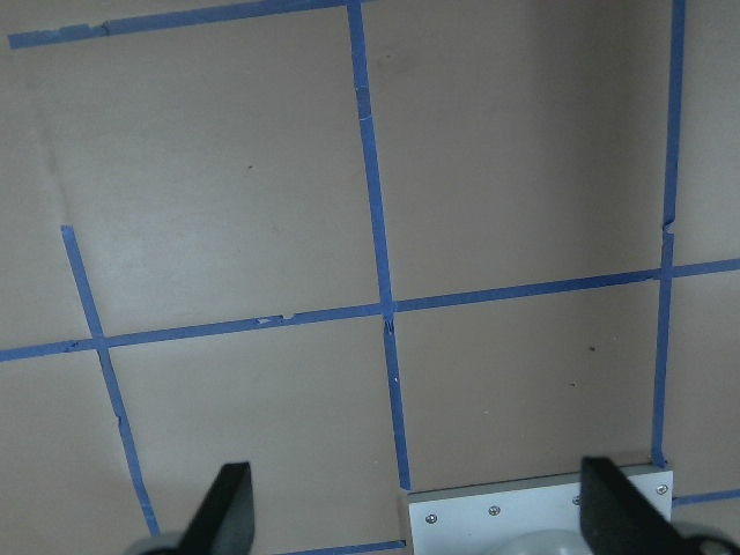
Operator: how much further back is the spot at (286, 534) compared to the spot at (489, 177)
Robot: 10.0 cm
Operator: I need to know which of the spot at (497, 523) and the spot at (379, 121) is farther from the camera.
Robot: the spot at (497, 523)
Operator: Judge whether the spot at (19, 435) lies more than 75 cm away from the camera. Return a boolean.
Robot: false
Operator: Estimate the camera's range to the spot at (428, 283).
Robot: 45.1 cm
